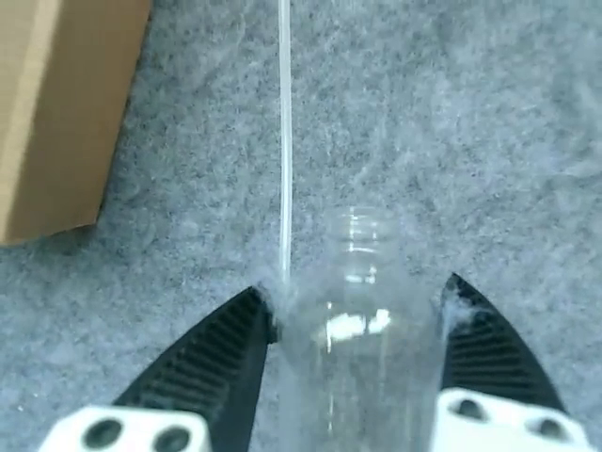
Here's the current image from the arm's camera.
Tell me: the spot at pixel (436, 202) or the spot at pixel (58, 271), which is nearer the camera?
the spot at pixel (436, 202)

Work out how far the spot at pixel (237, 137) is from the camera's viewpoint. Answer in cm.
13.5 centimeters

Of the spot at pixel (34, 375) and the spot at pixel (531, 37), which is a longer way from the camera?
the spot at pixel (34, 375)

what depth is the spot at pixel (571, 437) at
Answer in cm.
6.8 centimeters

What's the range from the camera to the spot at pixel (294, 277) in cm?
13.6 centimeters

